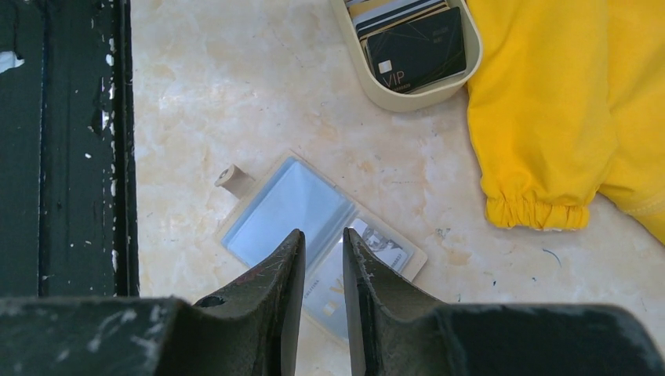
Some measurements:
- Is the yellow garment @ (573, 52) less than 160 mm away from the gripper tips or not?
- No
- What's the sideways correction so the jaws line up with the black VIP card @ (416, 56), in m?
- Right by 0.077 m
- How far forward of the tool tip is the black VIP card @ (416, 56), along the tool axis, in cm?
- 19.6 cm
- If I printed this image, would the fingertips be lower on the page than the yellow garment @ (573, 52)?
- Yes
